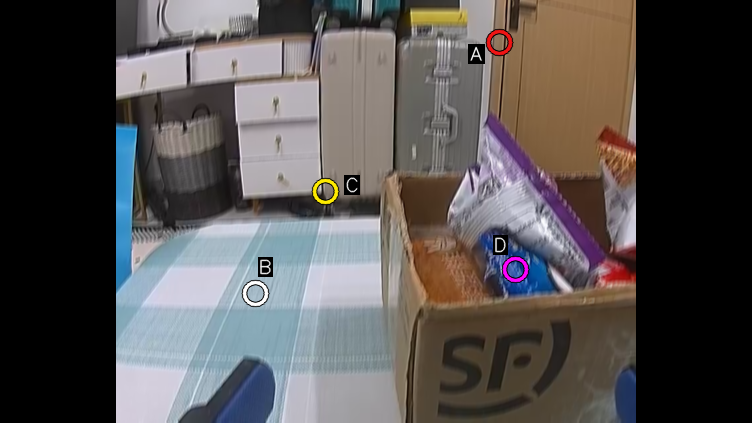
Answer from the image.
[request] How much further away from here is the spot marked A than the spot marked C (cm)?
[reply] approximately 30.5 cm
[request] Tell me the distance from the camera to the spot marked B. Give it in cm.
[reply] approximately 34.3 cm
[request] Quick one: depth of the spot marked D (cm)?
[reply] approximately 17.3 cm
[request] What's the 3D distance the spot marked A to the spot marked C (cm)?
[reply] approximately 126.7 cm
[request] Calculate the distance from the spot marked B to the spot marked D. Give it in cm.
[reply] approximately 24.3 cm
